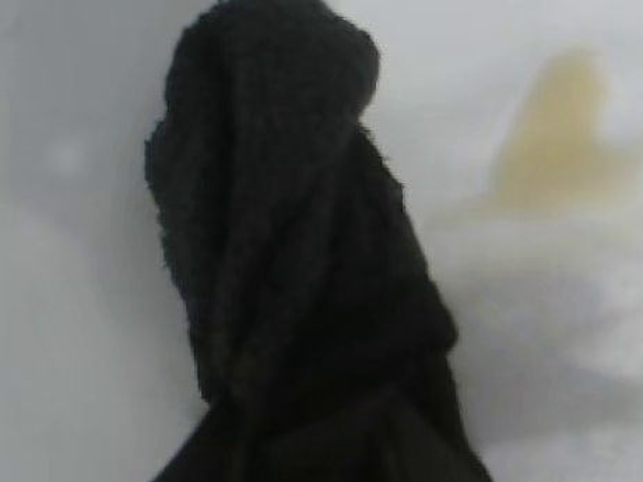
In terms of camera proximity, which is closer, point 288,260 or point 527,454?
point 288,260

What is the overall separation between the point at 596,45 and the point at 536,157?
2.2cm

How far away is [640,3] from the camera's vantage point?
131mm

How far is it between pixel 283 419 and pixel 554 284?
0.197 feet

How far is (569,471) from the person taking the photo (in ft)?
0.43

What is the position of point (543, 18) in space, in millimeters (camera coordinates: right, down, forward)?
(40, -40, 133)

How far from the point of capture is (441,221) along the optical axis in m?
0.14

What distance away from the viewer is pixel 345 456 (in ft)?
0.34

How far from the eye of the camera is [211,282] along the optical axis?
103 millimetres

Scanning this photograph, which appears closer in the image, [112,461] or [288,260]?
[288,260]

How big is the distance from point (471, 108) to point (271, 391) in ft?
0.22

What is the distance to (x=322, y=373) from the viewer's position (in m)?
0.10

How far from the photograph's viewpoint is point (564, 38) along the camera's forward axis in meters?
0.13

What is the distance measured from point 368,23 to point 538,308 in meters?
0.06

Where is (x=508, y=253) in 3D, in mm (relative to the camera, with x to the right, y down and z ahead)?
(34, 2, 134)

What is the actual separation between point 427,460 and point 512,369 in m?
0.05

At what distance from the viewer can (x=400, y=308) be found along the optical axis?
0.363 feet

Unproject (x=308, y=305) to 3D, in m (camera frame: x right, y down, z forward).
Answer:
(-0.002, 0.009, 0.102)

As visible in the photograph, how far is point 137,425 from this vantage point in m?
0.14

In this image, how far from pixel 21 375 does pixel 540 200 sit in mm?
109
